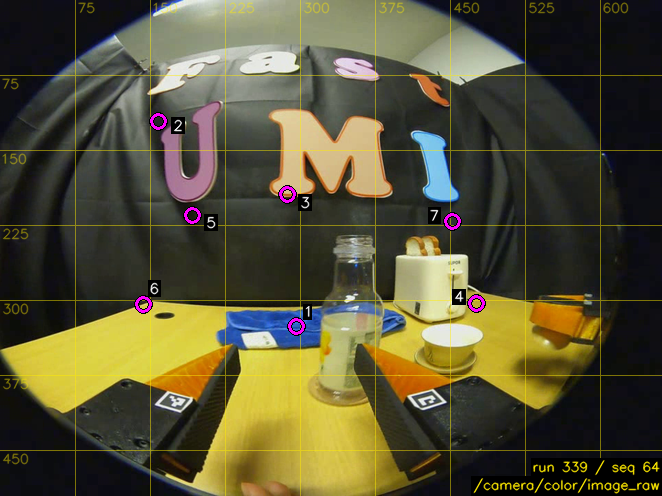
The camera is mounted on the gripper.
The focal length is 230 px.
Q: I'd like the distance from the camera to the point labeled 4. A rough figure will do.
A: About 539 mm.
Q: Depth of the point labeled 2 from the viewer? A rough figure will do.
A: About 472 mm from the camera.
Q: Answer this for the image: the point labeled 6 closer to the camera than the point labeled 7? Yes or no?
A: Yes.
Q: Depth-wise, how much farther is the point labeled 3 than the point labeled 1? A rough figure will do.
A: 187 mm.
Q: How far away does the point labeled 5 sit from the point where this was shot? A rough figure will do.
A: Close to 521 mm.
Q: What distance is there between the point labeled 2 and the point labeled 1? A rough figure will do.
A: Approximately 872 mm.
